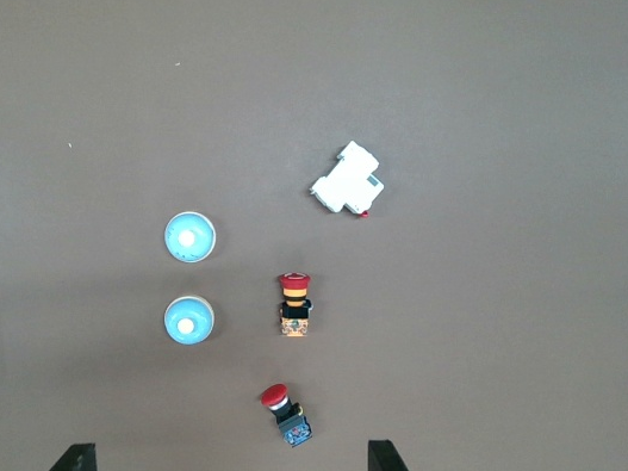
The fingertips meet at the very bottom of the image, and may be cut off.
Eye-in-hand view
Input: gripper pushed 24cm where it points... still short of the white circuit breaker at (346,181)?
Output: yes
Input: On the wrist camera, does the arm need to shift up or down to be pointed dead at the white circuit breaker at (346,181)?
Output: up
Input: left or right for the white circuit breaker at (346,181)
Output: right
